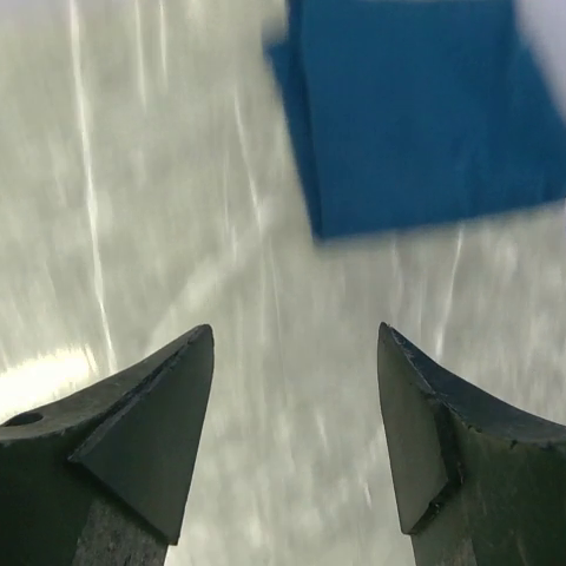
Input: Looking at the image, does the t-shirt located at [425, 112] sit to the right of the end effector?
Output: Yep
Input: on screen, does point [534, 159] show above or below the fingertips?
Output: Above
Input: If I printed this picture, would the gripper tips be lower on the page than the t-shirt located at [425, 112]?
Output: Yep
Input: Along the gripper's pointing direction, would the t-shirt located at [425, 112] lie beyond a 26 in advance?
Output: Nope
